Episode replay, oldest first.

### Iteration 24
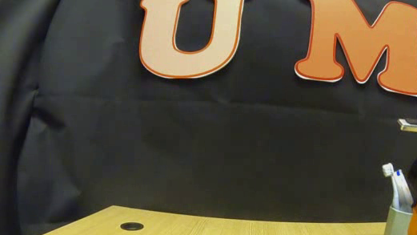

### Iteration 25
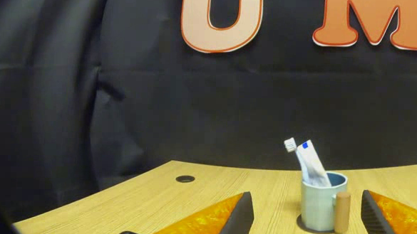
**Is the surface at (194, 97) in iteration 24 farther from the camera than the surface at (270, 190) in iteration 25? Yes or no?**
Yes

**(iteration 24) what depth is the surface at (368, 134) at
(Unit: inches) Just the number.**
23

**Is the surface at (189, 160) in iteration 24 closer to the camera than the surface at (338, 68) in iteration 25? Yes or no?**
No

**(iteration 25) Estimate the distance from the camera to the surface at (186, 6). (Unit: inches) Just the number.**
27

